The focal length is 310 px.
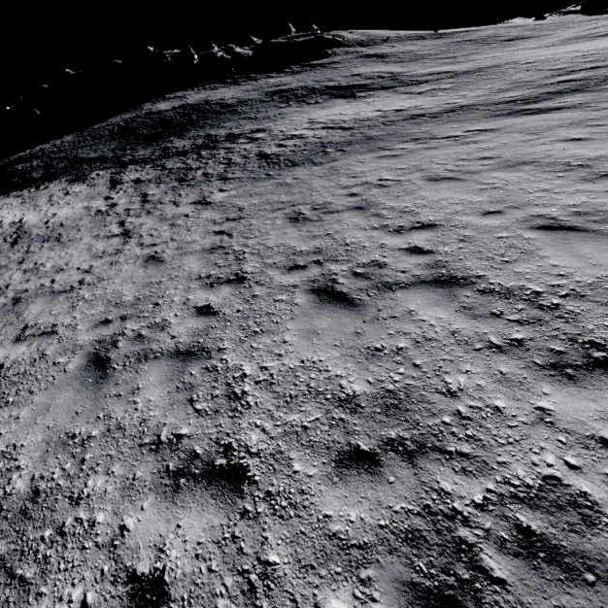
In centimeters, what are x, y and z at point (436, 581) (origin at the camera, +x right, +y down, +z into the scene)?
(92, 193, 216)

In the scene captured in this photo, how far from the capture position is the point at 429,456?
2.83 meters

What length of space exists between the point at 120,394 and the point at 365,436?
353cm

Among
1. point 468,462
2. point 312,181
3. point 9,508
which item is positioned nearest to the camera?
point 468,462

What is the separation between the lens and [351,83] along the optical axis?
3339 centimetres

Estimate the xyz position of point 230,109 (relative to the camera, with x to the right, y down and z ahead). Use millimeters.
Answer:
(-7575, -20067, 32045)

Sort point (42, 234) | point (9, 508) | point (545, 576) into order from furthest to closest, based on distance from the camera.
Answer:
point (42, 234)
point (9, 508)
point (545, 576)

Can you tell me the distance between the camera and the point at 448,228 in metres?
6.24

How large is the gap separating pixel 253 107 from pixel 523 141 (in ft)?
92.8

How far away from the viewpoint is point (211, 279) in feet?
22.4

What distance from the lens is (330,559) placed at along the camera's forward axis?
239cm

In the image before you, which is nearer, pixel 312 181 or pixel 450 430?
pixel 450 430

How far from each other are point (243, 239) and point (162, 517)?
260 inches

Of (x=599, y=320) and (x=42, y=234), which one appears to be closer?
(x=599, y=320)

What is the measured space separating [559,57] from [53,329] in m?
35.5

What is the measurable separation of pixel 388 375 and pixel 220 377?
7.35 ft

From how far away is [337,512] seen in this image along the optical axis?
264 centimetres

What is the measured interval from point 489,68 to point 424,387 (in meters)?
34.1

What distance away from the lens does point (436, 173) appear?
9164mm

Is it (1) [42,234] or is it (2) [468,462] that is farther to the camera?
(1) [42,234]

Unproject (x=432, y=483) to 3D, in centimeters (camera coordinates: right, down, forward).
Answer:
(110, 153, 265)

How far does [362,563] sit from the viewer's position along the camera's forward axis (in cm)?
233

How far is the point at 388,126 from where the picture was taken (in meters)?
16.6
